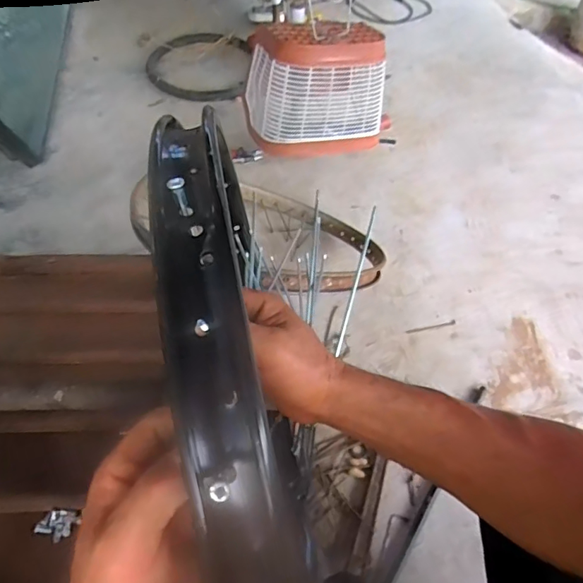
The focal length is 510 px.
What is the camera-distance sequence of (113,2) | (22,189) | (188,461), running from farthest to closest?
(113,2)
(22,189)
(188,461)

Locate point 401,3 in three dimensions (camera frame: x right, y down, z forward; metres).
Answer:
(0.508, -1.327, 2.337)

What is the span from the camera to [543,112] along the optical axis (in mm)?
1757

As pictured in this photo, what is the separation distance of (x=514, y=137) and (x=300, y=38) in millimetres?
928

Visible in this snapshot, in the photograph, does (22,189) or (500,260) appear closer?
(500,260)

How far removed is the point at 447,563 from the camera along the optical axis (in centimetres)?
83.9

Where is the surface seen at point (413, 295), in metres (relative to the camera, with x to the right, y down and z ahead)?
(0.287, 0.009, 1.199)

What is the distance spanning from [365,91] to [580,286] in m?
0.69

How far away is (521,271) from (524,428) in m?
0.97

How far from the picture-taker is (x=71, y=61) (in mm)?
1849

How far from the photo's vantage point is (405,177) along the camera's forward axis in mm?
1450

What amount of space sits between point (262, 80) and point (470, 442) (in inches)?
39.63

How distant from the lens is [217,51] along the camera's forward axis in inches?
75.27

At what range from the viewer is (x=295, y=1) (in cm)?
115.4

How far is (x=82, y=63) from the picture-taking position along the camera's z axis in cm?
186.3

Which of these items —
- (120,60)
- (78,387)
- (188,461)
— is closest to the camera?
(188,461)

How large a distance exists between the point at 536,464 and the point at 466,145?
145.0 centimetres

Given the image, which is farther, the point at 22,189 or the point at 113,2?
the point at 113,2

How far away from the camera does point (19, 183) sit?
139.7cm

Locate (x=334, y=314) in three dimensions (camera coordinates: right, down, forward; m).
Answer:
(0.096, 0.051, 1.138)

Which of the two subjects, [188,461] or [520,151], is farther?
[520,151]

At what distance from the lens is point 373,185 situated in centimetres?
141.2

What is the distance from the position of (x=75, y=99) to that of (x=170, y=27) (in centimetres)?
61.5
